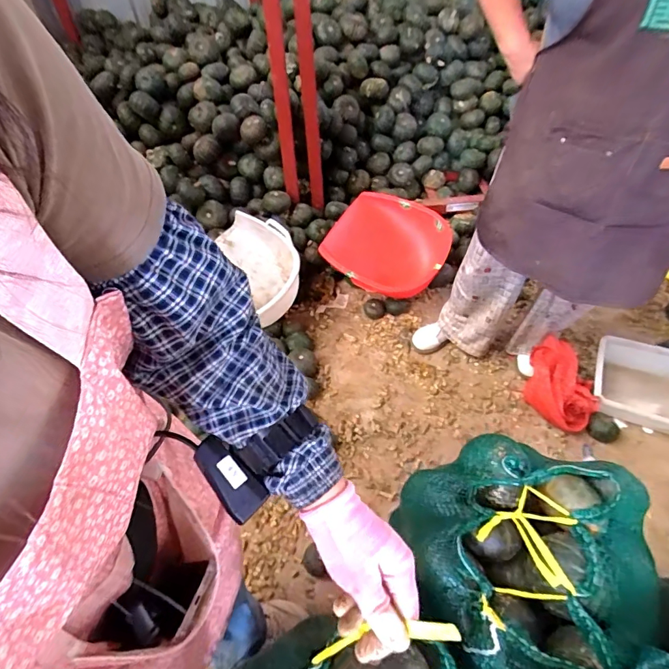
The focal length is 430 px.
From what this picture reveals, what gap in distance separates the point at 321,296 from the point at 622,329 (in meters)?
1.022

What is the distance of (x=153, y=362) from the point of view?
0.986 ft

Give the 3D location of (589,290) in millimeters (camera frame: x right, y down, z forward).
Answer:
(542, -94, 923)

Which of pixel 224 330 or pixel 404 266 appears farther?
pixel 404 266

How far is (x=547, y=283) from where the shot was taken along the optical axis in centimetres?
97.0

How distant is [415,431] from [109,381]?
1.149 m

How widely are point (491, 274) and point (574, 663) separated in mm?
870

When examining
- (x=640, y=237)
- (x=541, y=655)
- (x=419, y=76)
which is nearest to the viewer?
(x=541, y=655)

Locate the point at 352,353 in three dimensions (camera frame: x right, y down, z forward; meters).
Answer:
(0.062, 0.064, 1.493)

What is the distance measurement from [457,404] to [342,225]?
0.746 m

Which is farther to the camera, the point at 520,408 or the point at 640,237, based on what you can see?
the point at 520,408

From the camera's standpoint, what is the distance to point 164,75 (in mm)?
1571

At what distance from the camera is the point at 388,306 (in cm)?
160.5

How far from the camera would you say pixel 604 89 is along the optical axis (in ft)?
2.228

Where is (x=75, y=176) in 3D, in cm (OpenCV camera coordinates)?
(-12.1, -7.4, 20.3)

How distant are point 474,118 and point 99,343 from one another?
72.43 inches

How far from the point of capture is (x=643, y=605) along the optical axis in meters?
0.519

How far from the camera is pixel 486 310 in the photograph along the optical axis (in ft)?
4.242

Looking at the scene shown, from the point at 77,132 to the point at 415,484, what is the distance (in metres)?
0.602

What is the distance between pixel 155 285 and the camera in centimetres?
26.0

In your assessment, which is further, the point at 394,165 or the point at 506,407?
the point at 394,165

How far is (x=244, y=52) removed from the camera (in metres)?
1.587

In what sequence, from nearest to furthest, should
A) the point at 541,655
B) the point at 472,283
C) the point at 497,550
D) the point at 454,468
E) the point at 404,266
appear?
the point at 541,655
the point at 497,550
the point at 454,468
the point at 472,283
the point at 404,266
